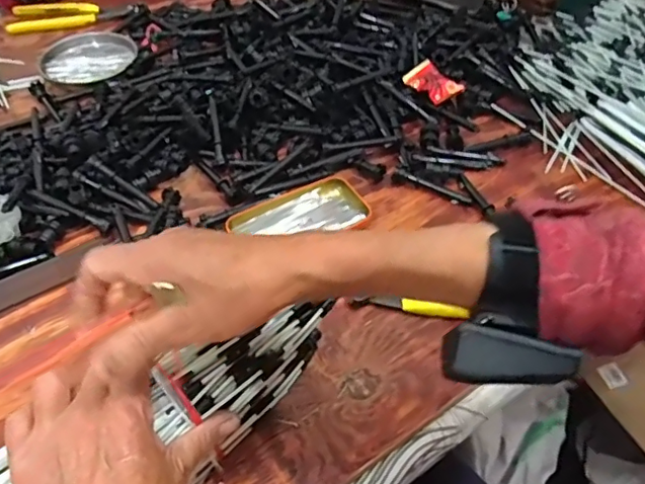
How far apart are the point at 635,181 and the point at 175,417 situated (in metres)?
0.559

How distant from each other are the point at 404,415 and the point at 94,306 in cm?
26.3

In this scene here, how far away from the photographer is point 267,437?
45.7 cm

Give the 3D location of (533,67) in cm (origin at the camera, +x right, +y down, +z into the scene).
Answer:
(27.5, -22.8, 74.0)

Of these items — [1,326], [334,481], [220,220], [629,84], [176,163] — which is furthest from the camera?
[629,84]

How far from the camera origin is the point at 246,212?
2.005 ft

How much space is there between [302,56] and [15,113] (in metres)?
0.398

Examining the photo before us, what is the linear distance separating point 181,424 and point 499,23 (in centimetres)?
82.6

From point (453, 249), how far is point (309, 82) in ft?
1.603

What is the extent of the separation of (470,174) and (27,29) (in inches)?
29.78

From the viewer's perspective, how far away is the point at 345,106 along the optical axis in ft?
2.310

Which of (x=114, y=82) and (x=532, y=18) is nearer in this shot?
(x=114, y=82)

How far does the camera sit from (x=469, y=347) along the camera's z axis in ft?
0.996

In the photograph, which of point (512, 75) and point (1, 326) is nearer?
point (1, 326)

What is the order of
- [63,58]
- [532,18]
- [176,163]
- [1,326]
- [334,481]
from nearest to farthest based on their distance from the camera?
[334,481]
[1,326]
[176,163]
[63,58]
[532,18]

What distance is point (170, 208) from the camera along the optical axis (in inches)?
23.32

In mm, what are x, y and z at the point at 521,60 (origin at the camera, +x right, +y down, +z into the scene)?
(262, -239, 745)

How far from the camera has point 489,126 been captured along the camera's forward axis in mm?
738

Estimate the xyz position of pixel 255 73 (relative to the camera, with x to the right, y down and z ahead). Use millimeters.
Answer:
(-92, -232, 779)

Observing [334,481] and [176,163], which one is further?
[176,163]

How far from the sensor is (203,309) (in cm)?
30.6

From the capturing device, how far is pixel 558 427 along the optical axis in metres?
1.020

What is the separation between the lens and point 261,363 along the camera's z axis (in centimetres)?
39.2
